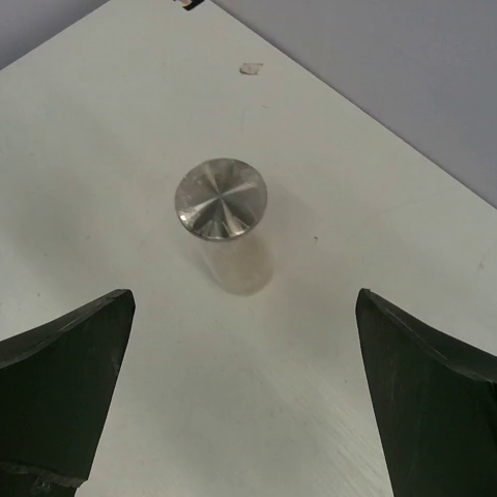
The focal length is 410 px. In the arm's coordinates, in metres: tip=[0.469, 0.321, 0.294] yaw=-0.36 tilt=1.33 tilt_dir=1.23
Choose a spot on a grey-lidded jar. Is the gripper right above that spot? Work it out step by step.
Grey-lidded jar: at (223, 194)
Going straight down, the gripper lands at: (272, 391)
Error right in the picture ≈ -0.030 m
Error up in the picture ≈ 0.119 m
Picture right, in the arm's axes = (cos(yaw), sin(yaw)) = (cos(-0.36), sin(-0.36)) = (0.936, -0.352)
Picture up, in the arm's axes = (-sin(yaw), cos(yaw)) = (0.352, 0.936)
Move = error right × picture right + error up × picture up = -0.030 × (0.936, -0.352) + 0.119 × (0.352, 0.936) = (0.014, 0.122) m
New position = tip + move = (0.469, 0.321) + (0.014, 0.122) = (0.483, 0.443) m
Length of the move = √(0.014² + 0.122²) = 0.123 m
Lined up (within 0.02 m)? 0.123 ≥ 0.02, so no
